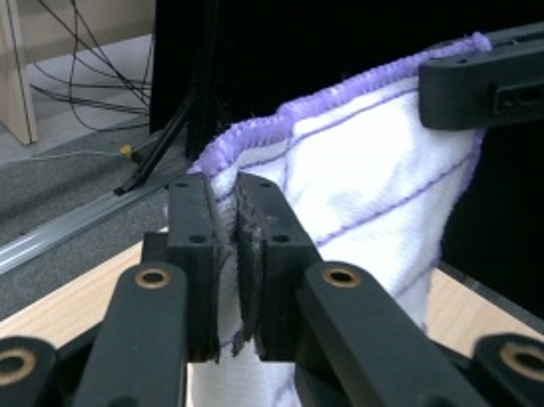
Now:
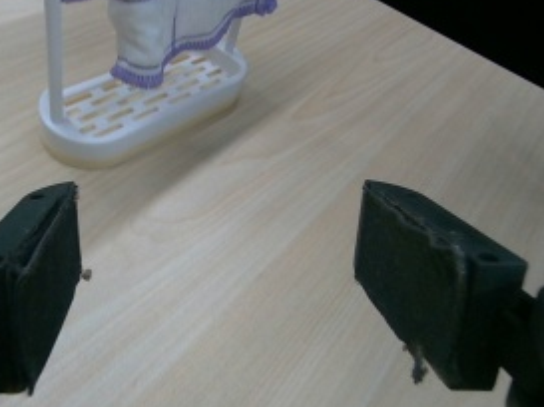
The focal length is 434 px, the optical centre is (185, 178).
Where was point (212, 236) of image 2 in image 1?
out of view
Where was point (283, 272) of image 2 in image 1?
out of view
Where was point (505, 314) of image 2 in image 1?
on the gripper
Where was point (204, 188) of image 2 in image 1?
out of view
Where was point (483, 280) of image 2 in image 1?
on the gripper
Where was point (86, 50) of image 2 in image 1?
out of view
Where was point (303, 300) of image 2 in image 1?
out of view
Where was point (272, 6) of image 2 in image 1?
out of view
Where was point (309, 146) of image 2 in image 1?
out of view
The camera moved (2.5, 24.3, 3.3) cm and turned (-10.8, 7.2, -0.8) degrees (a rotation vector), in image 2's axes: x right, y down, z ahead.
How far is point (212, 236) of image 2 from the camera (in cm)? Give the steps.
In image 1: out of view, so can't triangulate
Depth ≈ 25.9 cm
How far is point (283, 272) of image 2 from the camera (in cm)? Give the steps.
In image 1: out of view, so can't triangulate
Depth ≈ 25.1 cm
